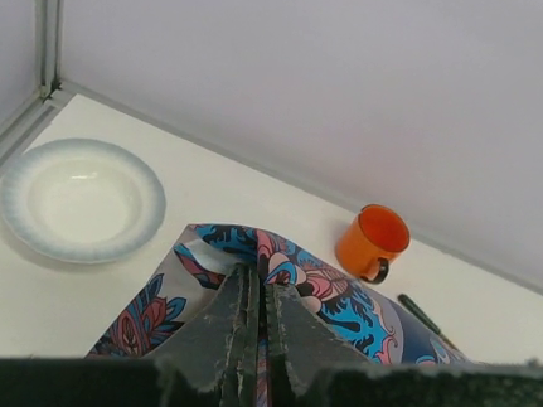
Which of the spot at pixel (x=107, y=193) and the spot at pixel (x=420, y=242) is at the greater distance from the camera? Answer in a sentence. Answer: Of the two, the spot at pixel (x=107, y=193) and the spot at pixel (x=420, y=242), the farther is the spot at pixel (x=420, y=242).
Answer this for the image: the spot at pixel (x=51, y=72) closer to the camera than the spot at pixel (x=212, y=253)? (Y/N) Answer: N
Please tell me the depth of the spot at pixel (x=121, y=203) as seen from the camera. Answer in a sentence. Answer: The spot at pixel (x=121, y=203) appears at a camera distance of 69.3 cm.
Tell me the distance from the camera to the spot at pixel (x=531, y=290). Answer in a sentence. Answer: From where the picture was taken, the spot at pixel (x=531, y=290) is about 92.5 cm away.
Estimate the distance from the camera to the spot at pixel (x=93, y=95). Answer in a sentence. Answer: In camera coordinates, the spot at pixel (x=93, y=95) has a depth of 84.3 cm.
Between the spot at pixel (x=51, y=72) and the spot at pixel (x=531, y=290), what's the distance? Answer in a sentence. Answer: Measured point to point, the spot at pixel (x=51, y=72) and the spot at pixel (x=531, y=290) are 94.3 cm apart.
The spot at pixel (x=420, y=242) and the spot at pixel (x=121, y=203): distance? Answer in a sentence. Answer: The straight-line distance between the spot at pixel (x=420, y=242) and the spot at pixel (x=121, y=203) is 52.3 cm.
